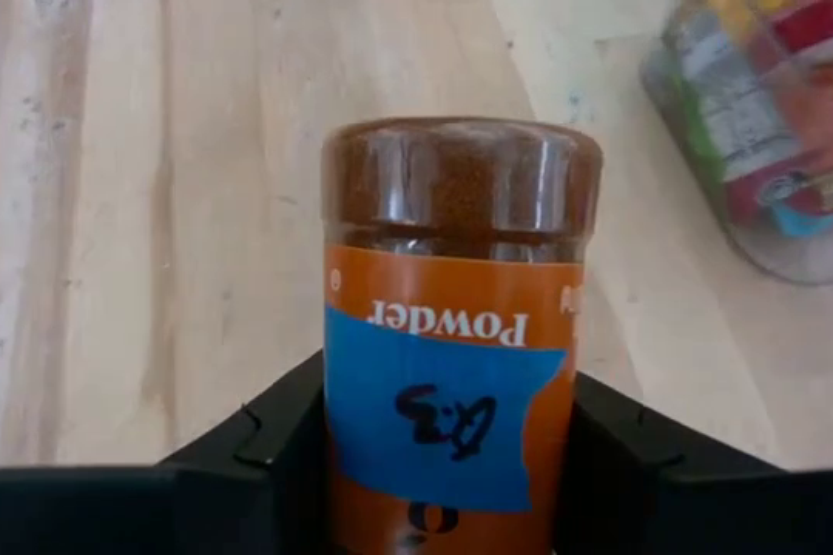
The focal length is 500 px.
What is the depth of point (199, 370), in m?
0.208
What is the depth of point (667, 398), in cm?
20.0
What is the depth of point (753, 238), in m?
0.228
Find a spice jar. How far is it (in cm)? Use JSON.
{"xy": [462, 193], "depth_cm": 6.5}
